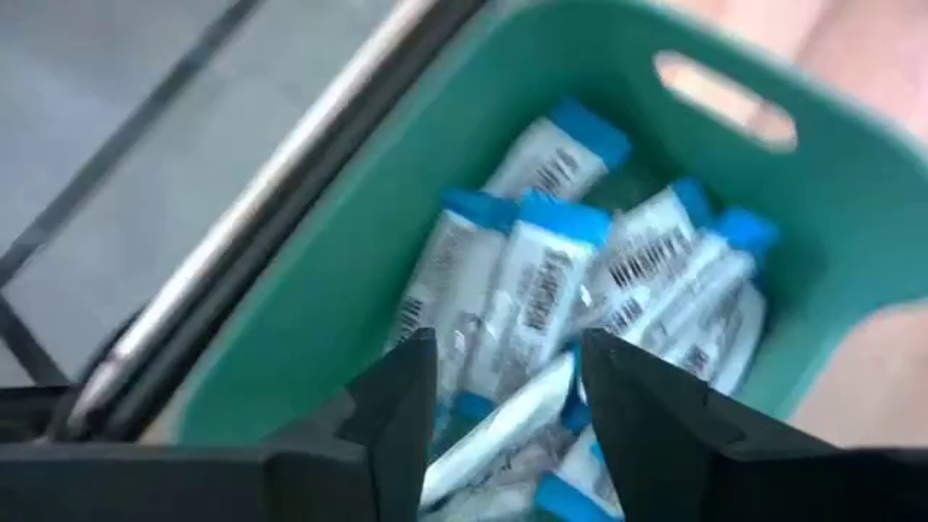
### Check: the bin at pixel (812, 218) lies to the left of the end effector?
nope

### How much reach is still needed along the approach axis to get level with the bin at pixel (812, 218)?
2.0 inches

